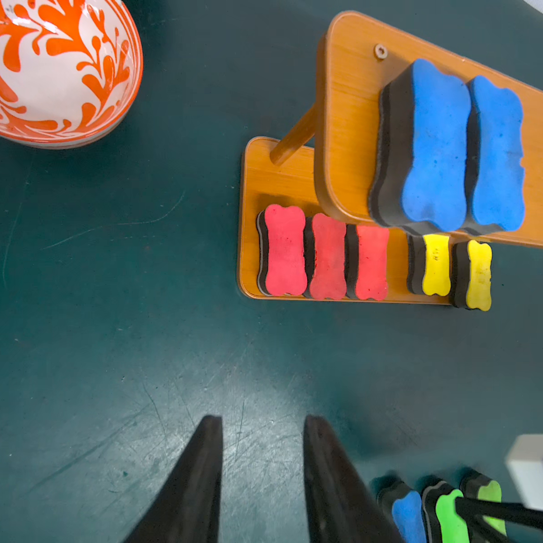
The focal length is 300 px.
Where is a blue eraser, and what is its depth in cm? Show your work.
Location: (497, 204)
Endpoints: (494, 231), (499, 88)
Size in the image = sqrt((499 - 494)**2 + (231 - 88)**2) = 143 px
Real size ~ 6.8 cm
Depth = focal length * real size / size in the image = 300 * 6.8 / 143 = 14.3 cm
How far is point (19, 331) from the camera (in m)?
0.21
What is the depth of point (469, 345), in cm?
35.7
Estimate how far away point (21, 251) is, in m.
0.21
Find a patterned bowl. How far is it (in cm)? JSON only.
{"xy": [35, 66], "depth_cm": 20.7}
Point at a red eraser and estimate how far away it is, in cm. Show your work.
Location: (283, 279)
Endpoints: (282, 206), (282, 295)
Size in the image = 295 - 206 = 89 px
Real size ~ 6.9 cm
Depth = focal length * real size / size in the image = 300 * 6.9 / 89 = 23.3 cm
